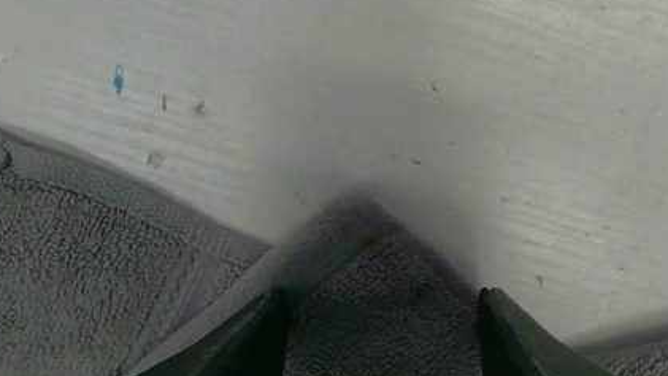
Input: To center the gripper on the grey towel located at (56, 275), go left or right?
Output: Left.
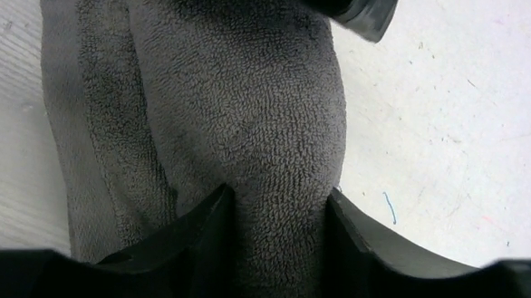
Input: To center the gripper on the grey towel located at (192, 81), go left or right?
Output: Left.
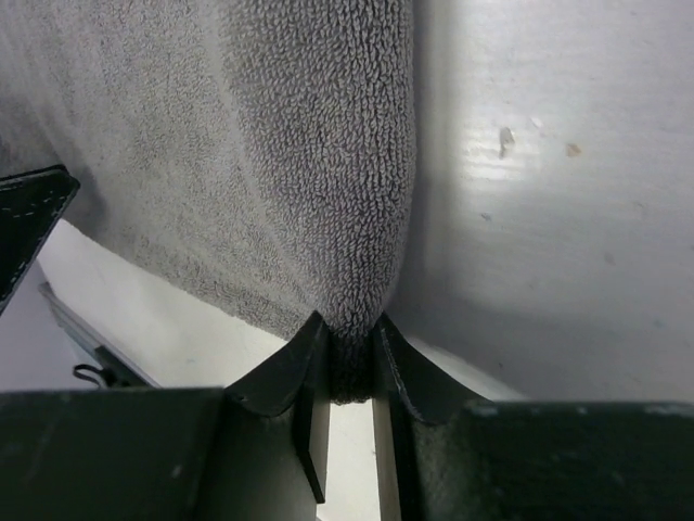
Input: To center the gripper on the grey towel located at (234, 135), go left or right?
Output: Left.
